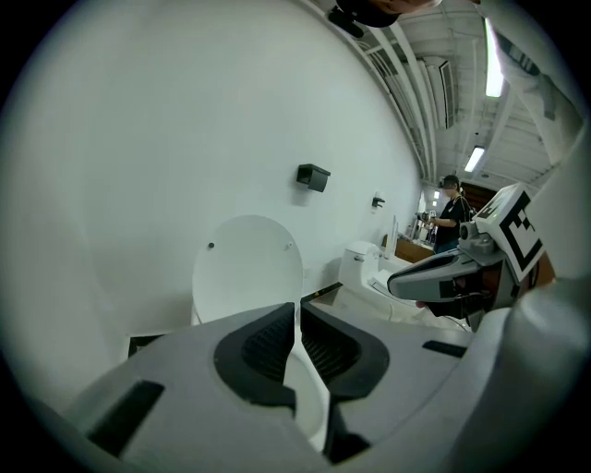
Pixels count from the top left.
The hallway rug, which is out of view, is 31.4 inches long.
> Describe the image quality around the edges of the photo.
dark, with fisheye distortion
> Estimate depth: the surface at column 385, row 142. Report lengths in millimeters. Just the number.
1332
> Find the depth of the upright lid seen at column 247, row 269. Report lengths in millimeters. Just the number.
416
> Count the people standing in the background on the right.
one
> The surface at column 354, row 206 or the surface at column 168, row 207, which one's closer?
surface at column 168, row 207
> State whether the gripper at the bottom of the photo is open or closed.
The gripper is mostly closed, with a thin white object between its jaws.
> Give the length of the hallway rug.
31.4 inches
